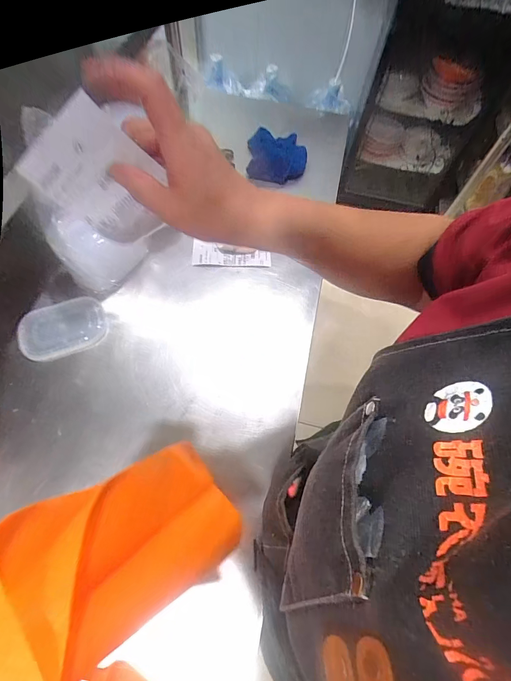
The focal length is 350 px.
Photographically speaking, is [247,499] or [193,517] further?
[247,499]

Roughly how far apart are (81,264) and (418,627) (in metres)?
0.615

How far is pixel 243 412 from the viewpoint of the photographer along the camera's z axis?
0.551m

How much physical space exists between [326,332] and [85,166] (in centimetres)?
107.9

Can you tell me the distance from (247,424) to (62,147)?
16.61 inches

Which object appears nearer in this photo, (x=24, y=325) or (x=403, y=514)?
(x=403, y=514)

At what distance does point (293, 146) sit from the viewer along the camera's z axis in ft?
2.379

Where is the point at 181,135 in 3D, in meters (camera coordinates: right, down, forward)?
(-0.047, -0.130, 0.220)

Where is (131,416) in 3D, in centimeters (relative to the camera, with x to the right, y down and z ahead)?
(-19.6, 12.0, 54.4)

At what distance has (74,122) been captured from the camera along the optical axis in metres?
0.229

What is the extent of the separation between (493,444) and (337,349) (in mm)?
1152

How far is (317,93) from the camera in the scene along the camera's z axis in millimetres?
1179

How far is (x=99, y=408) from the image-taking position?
548 mm

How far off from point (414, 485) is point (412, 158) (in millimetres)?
1668

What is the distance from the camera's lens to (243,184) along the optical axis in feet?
0.884

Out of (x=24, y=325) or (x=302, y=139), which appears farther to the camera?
(x=302, y=139)

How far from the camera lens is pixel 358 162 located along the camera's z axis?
141.9 cm

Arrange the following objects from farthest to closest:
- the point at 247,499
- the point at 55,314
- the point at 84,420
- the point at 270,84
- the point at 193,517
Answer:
the point at 270,84
the point at 55,314
the point at 84,420
the point at 247,499
the point at 193,517

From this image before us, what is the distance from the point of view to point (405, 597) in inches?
5.44

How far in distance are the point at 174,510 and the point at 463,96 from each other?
5.059 ft

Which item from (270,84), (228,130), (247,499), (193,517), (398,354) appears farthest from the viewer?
(270,84)

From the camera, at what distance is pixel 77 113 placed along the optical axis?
224 mm

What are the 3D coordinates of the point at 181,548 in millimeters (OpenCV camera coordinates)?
(-68, 189, 314)
